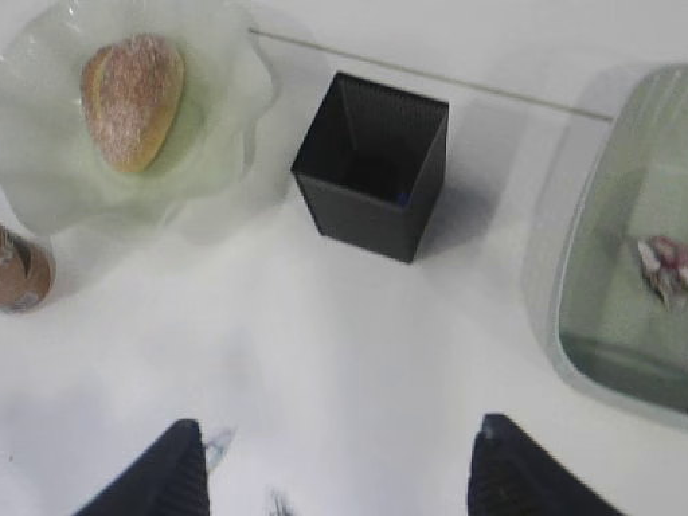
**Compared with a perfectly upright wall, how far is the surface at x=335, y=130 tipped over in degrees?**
1 deg

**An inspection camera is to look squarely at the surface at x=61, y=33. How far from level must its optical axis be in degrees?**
45 deg

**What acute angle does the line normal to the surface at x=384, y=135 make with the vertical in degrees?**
90 deg

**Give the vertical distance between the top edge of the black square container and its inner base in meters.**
0.099 meters

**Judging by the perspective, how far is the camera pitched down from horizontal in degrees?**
69 deg

